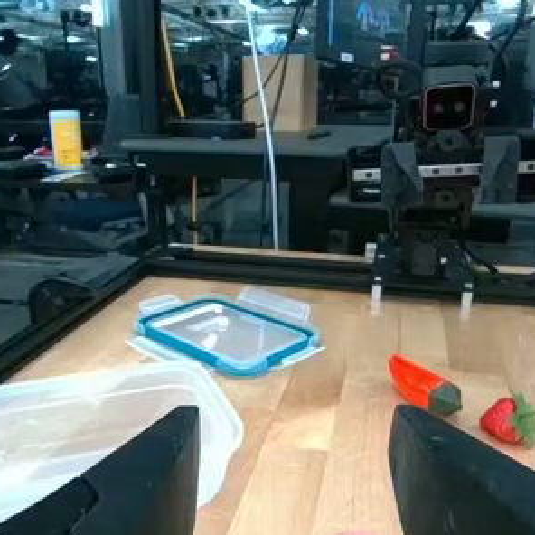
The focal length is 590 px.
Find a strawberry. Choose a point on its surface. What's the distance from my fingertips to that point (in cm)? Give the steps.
Where the fingertips would meet: pixel (300, 434), depth ≈ 11.0 cm
Strawberry: pixel (512, 425), depth ≈ 41.8 cm
Ahead = object depth - fingertip depth = 41.8 - 11.0 = 30.8 cm
Right of the fingertips ≈ 18.1 cm
Down from the fingertips ≈ 4.8 cm
Total distance = sqrt(ahead^2 + right^2 + down^2) = sqrt(30.8^2 + 18.1^2 + 4.8^2) = 36.0 cm
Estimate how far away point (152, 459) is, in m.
0.080
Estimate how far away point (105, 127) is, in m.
2.628
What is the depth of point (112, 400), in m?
0.420
